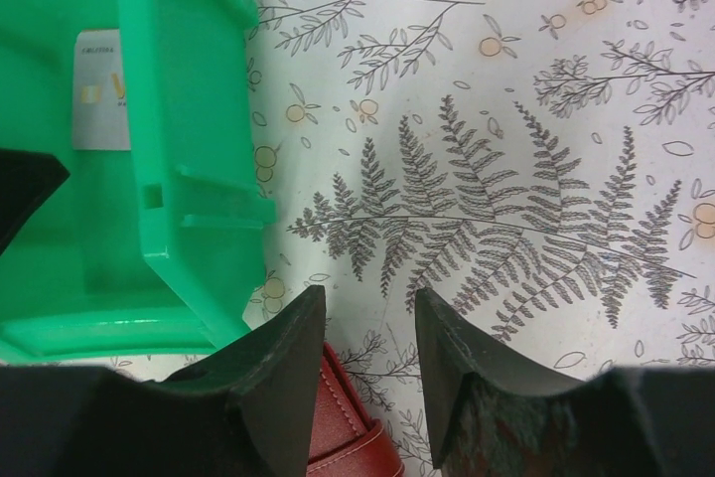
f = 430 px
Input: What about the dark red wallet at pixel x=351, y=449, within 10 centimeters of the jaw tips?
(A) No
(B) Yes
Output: (B)
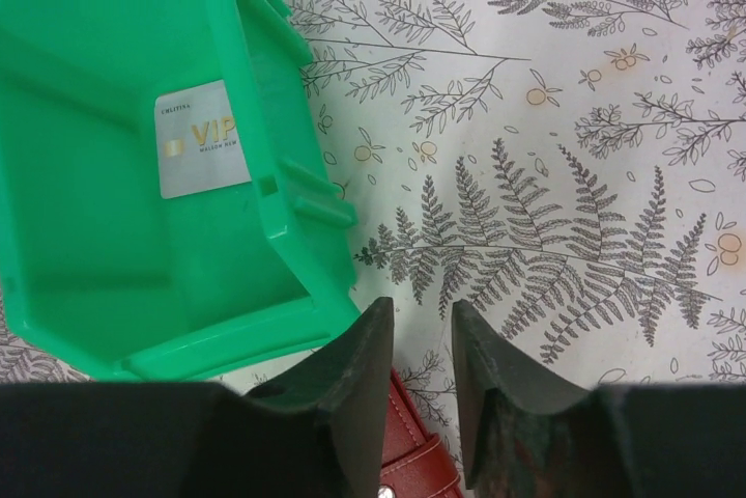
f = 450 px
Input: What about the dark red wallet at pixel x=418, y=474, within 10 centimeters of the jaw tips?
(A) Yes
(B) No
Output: (A)
